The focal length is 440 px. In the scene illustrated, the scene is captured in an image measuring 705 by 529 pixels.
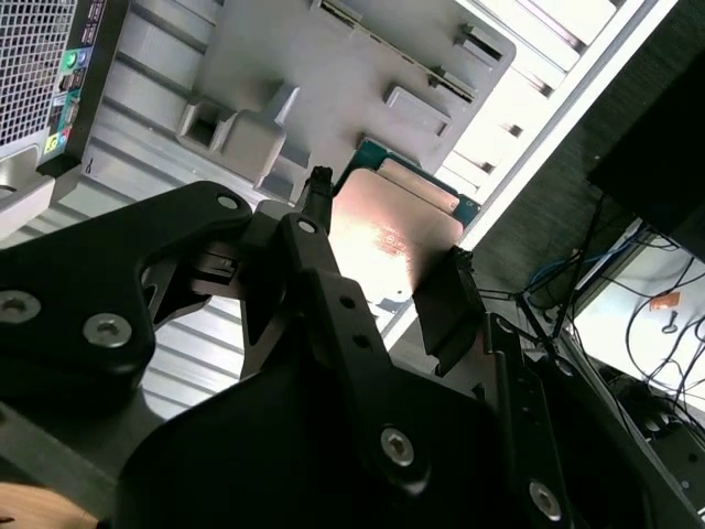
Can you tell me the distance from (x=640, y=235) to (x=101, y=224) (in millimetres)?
1287

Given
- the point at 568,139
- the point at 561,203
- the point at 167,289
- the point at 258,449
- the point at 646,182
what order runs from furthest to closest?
the point at 561,203, the point at 568,139, the point at 646,182, the point at 167,289, the point at 258,449

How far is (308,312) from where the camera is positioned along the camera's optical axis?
0.083m

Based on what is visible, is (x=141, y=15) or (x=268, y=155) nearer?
(x=268, y=155)

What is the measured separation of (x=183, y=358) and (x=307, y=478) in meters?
0.499

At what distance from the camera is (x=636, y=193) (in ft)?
3.603

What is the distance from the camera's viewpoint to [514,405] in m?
0.084

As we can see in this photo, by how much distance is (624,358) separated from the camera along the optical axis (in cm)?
149.8

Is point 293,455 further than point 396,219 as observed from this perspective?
No

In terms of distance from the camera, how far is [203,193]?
0.105 m

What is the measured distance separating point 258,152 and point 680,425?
213.4 cm

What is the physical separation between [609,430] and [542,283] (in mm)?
1398

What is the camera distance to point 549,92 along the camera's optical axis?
37.0cm

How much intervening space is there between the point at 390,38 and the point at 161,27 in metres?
0.180

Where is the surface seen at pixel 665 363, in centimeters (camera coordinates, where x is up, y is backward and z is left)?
(-35.1, -150.9, -110.1)

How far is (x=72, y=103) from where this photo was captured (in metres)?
0.338

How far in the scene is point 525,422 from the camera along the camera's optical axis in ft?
0.264

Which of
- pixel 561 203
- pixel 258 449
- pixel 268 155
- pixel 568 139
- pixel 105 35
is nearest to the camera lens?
pixel 258 449

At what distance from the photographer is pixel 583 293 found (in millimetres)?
1349

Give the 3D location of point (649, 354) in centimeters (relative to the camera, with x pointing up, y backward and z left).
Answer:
(-31.7, -149.1, -103.1)

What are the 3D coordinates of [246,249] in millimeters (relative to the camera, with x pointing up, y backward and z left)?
(3, -103, 24)

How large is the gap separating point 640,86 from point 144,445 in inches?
56.70

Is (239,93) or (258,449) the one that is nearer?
(258,449)
